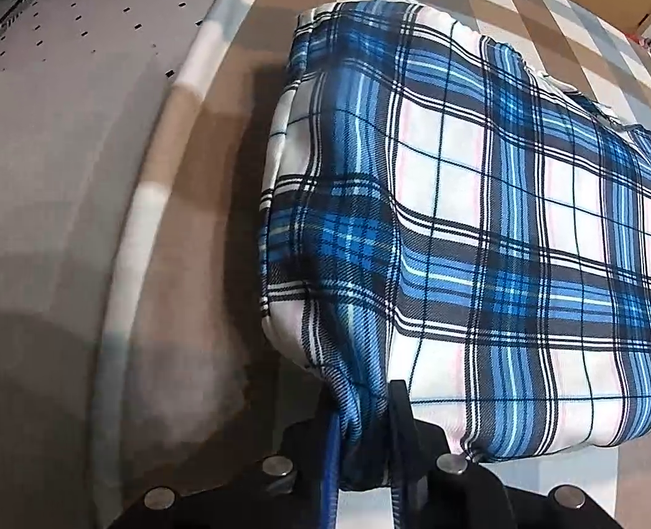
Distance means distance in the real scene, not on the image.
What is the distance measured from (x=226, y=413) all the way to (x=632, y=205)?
244mm

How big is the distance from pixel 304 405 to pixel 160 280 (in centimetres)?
7.6

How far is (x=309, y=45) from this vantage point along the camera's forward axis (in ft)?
0.504

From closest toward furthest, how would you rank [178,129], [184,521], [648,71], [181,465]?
[184,521]
[181,465]
[178,129]
[648,71]

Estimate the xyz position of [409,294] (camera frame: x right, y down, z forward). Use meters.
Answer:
(0.031, 0.011, 0.138)

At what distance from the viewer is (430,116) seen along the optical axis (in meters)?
0.157

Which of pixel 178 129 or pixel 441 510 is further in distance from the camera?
pixel 178 129

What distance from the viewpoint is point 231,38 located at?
212 mm

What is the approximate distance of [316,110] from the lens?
0.138 metres

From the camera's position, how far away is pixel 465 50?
16.8 centimetres

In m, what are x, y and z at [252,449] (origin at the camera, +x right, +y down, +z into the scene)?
(-0.029, 0.068, 0.131)

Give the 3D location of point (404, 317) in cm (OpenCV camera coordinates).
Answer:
(2.8, 1.8, 13.3)

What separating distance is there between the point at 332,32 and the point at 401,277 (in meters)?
0.113

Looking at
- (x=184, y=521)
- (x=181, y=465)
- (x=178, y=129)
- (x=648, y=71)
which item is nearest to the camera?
(x=184, y=521)

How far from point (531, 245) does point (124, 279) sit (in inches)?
6.87

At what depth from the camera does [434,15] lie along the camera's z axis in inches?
6.45

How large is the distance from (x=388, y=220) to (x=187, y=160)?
4.02 inches

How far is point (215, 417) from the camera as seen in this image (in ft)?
0.436

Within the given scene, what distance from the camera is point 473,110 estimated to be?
6.47 inches

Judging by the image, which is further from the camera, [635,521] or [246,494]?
[635,521]

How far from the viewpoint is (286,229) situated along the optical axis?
0.125 m

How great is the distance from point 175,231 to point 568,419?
0.596 feet

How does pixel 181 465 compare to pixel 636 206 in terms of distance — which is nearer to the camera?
pixel 181 465
